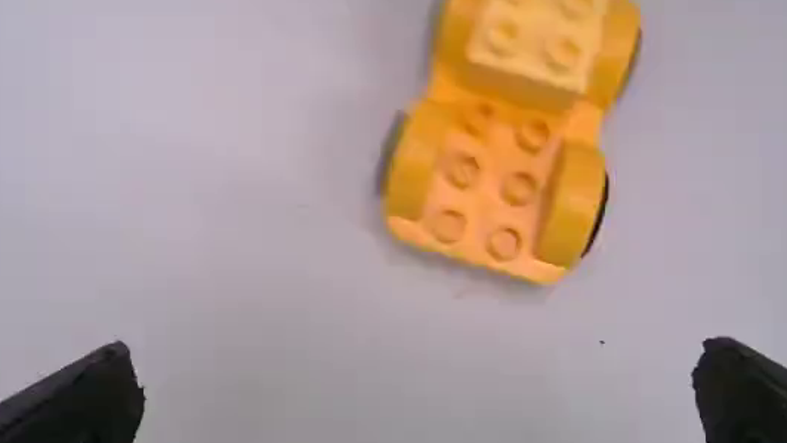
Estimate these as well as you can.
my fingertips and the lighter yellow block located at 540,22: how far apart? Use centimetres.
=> Approx. 9.6 cm.
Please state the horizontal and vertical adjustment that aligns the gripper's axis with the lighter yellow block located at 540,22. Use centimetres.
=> Right: 3.2 cm, up: 3.9 cm.
